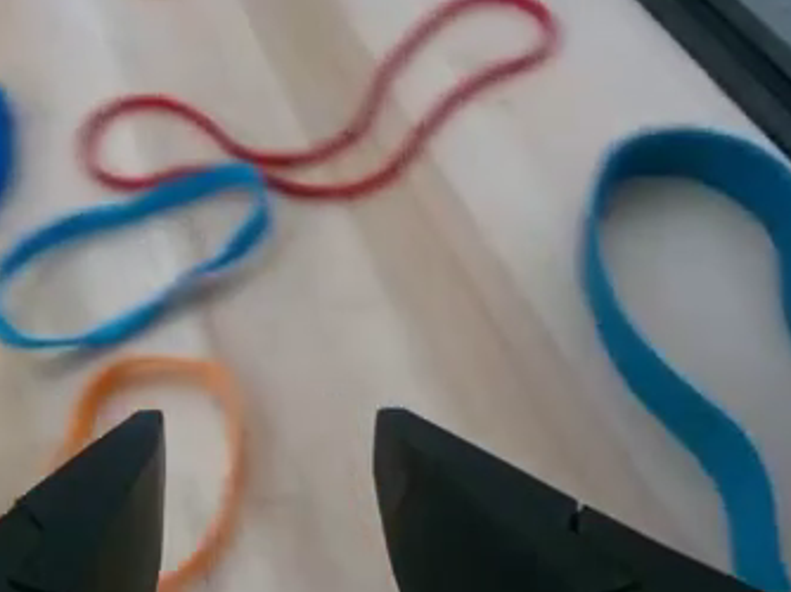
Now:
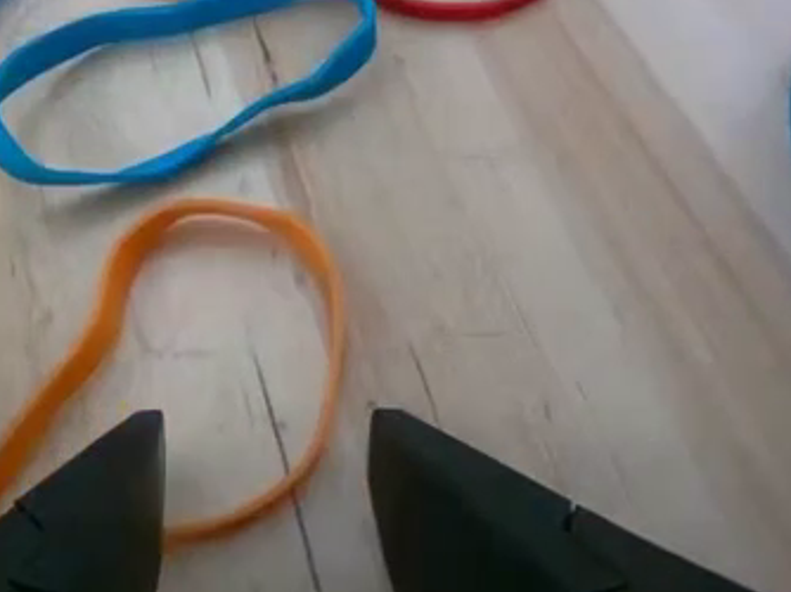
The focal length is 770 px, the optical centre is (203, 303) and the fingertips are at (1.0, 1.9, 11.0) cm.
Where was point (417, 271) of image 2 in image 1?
[299, 399]
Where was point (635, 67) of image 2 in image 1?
[466, 224]
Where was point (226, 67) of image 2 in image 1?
[166, 245]
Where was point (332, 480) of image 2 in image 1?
[241, 563]
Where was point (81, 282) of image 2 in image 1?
[58, 422]
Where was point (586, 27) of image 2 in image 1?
[431, 194]
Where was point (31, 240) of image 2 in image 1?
[24, 393]
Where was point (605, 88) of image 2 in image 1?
[442, 243]
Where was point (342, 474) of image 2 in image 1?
[248, 558]
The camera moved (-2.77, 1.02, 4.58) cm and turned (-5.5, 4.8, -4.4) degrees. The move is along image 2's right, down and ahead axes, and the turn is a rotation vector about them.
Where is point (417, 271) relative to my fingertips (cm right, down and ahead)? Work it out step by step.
Match in image 1: (299, 399)
Lens distortion: small
Without the rotation = (299, 399) rotated by (5.5, -4.8, 4.4) degrees = (229, 329)
Parallax in x = 229 - 417 = -188 px
Pixels from centre = 229 - 203 = 26 px
Depth = (focal length · move right - pixels from centre · move ahead) / parallax = (770 · (-2.77) - 26 · 4.58) / (-188) = (-2132.9 - 119.08) / (-188) = -2251.98 / (-188) = 12.0 cm
Right of the camera = (x - centre x) · depth / focal length = (417 - 203) · 12.0 / 770 = 3.3 cm
Down from the camera = (y - centre y) · depth / focal length = (271 - 303) · 12.0 / 770 = -0.5 cm
Offset = (right, down, depth) - fingertips = (3.3, -0.5, 12.0) - (1.0, 1.9, 11.0) = (2.3, -2.4, 1.0) cm
If I closed now, would that point be between the fingertips? no
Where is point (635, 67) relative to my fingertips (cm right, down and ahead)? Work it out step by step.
Match in image 1: (466, 224)
Lens distortion: small
Without the rotation = (466, 224) rotated by (5.5, -4.8, 4.4) degrees = (407, 169)
Parallax in x = 407 - 635 = -228 px
Pixels from centre = 407 - 203 = 204 px
Depth = (focal length · move right - pixels from centre · move ahead) / parallax = (770 · (-2.77) - 204 · 4.58) / (-228) = (-2132.9 - 934.32) / (-228) = -3067.22 / (-228) = 13.5 cm
Right of the camera = (x - centre x) · depth / focal length = (635 - 203) · 13.5 / 770 = 7.6 cm
Down from the camera = (y - centre y) · depth / focal length = (67 - 303) · 13.5 / 770 = -4.1 cm
Offset = (right, down, depth) - fingertips = (7.6, -4.1, 13.5) - (1.0, 1.9, 11.0) = (6.6, -6.0, 2.5) cm
If I closed now, would that point be between the fingertips? no
